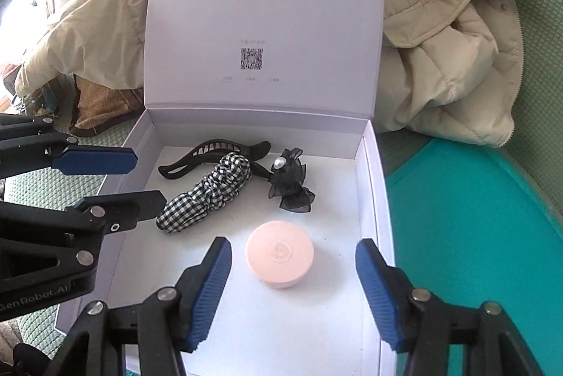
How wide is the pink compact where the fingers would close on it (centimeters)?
5.0 centimeters
